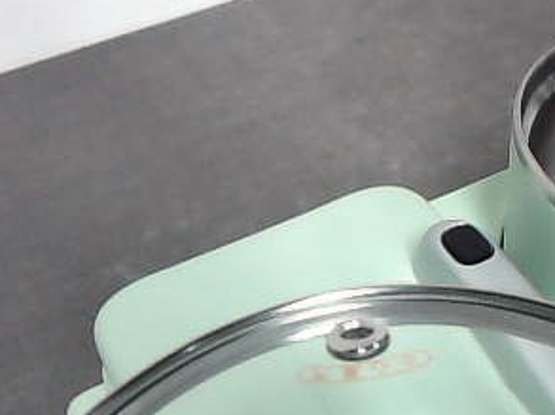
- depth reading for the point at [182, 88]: 62.9 centimetres
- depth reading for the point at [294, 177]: 55.4 centimetres
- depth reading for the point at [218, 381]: 35.0 centimetres
